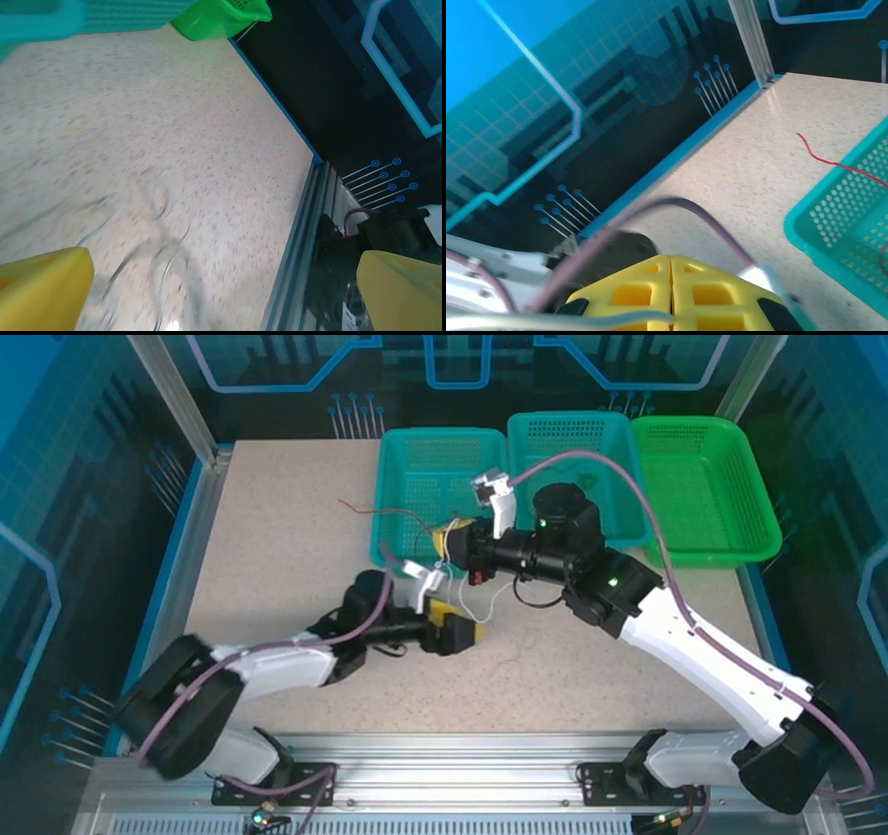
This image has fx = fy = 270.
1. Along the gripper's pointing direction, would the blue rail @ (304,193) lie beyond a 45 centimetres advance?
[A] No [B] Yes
[A] No
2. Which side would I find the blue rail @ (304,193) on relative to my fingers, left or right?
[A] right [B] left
[A] right
